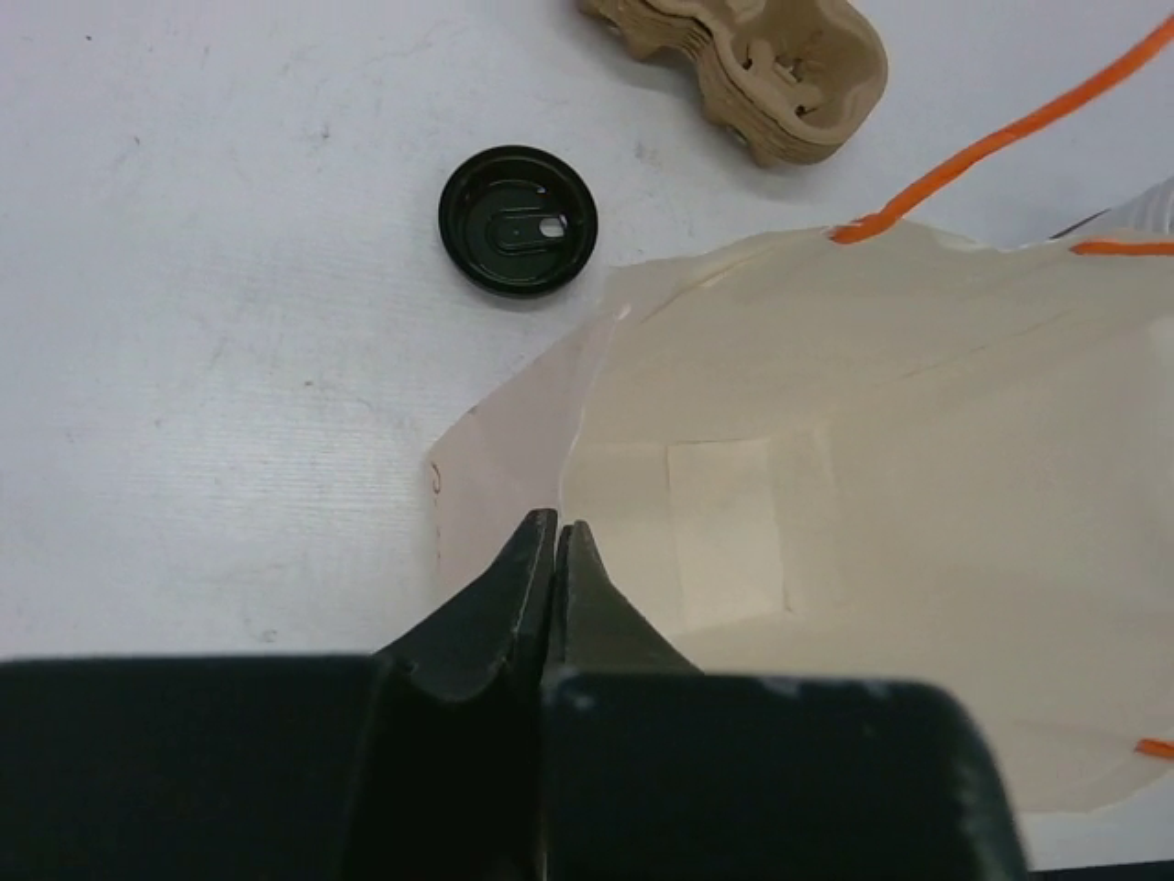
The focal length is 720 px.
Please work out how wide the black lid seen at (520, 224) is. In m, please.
Approx. 0.089 m
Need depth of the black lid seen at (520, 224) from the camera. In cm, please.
Approx. 42.3 cm
